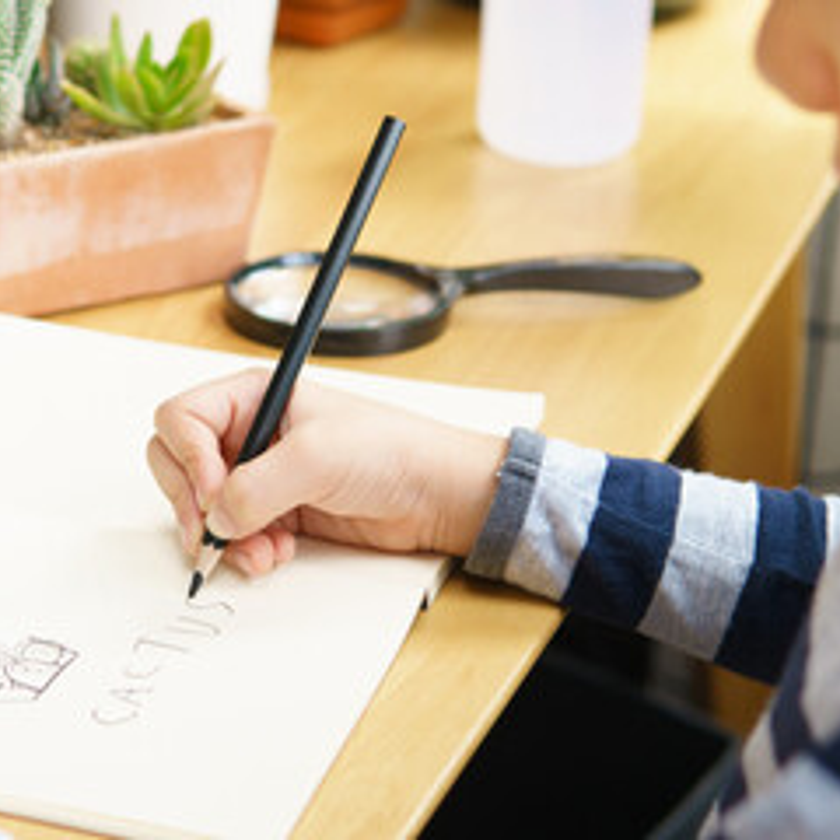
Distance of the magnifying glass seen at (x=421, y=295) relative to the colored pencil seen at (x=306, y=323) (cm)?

18.5 centimeters.

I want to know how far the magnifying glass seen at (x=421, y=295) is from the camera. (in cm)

118.5 centimeters.

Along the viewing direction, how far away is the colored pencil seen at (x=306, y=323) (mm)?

1008 millimeters.

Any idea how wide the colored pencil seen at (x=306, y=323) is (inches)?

0.3 inches.

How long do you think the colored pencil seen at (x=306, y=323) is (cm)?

17.1 centimeters.

